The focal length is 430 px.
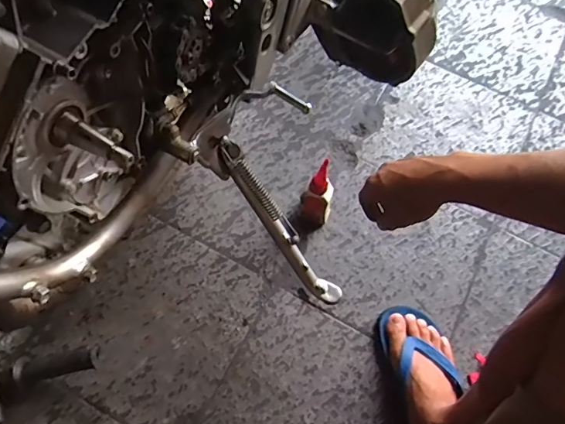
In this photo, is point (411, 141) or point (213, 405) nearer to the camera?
point (213, 405)

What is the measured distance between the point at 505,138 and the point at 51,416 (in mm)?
932

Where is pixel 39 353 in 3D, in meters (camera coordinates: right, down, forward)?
(-0.378, 0.220, 0.674)

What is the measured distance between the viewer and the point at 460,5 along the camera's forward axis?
1014 millimetres

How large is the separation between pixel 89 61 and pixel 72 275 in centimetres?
19.4

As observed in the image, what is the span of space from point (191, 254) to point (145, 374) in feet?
0.66

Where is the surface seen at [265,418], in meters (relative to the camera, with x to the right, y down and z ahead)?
(-0.026, 0.312, 0.656)

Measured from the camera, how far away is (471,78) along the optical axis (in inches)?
36.47

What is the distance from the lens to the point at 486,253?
771 millimetres

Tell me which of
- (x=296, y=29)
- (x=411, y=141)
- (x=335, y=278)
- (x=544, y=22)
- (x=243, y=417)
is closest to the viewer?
(x=296, y=29)

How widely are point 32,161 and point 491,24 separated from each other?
0.99 m

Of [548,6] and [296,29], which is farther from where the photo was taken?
[548,6]

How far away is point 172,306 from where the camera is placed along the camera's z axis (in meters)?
0.71

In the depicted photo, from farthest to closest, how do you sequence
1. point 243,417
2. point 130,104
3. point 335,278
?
point 335,278
point 243,417
point 130,104

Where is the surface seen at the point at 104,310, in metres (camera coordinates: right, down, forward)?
(-0.290, 0.161, 0.709)

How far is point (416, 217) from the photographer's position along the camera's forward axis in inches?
18.53

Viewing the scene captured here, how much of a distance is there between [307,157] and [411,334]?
37.0cm

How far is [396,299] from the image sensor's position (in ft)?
2.40

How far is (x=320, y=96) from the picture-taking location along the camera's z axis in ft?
2.93

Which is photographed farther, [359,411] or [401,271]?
[401,271]

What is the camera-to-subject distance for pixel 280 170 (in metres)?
0.82

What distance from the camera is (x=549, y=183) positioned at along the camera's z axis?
0.34 meters

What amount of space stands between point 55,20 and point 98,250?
0.22 metres
